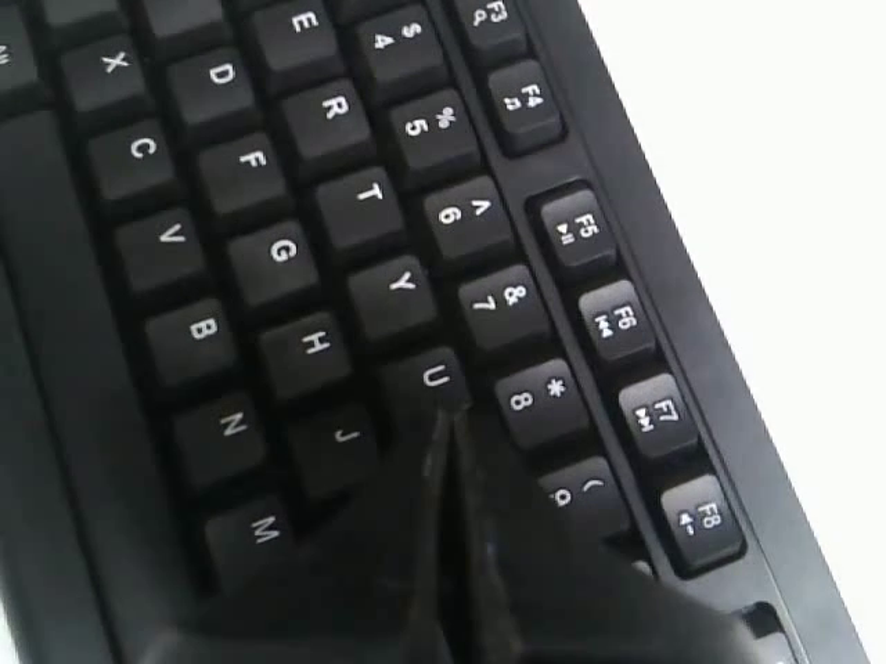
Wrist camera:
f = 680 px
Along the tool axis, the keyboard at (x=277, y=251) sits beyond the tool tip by 2.5 cm.
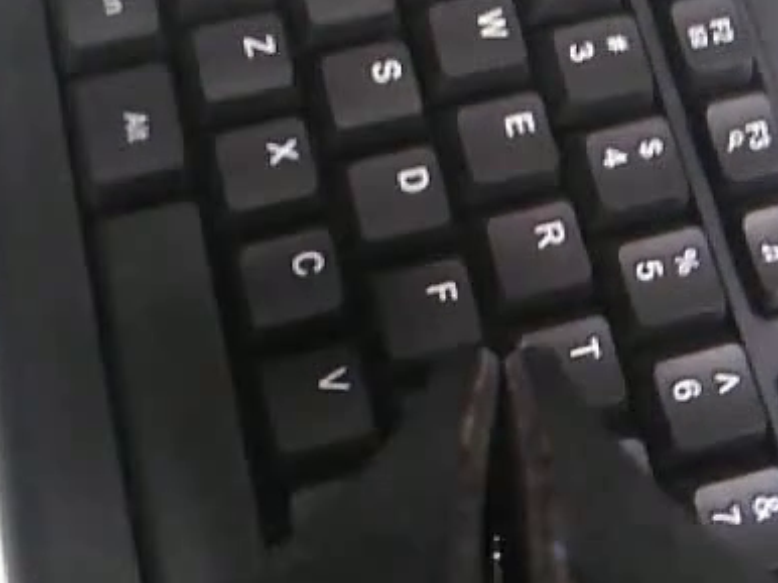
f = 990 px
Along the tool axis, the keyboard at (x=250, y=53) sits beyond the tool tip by 5.9 cm.
